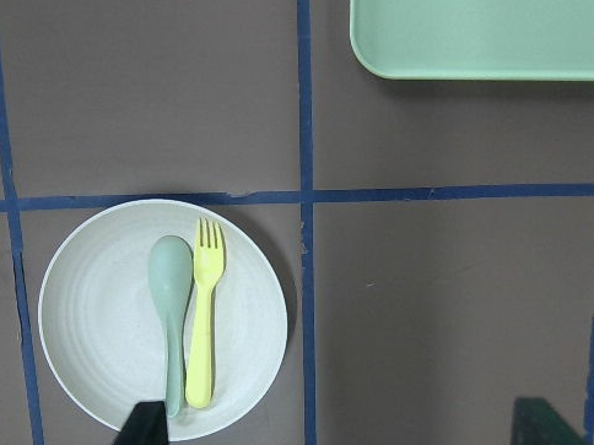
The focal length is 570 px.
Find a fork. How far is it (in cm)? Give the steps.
Pixel: (209, 240)
Edges: (199, 407), (211, 221)
Size in the image = √((211 - 199)² + (407 - 221)²) = 186 px
Physical size ≈ 15.5 cm
Distance from the camera = focal length × physical size / size in the image = 570 × 15.5 / 186 = 47.5 cm
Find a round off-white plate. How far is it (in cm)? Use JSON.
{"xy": [100, 330], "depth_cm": 48.3}
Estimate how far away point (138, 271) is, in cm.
47.4
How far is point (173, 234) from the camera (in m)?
0.467
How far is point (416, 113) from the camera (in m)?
0.445
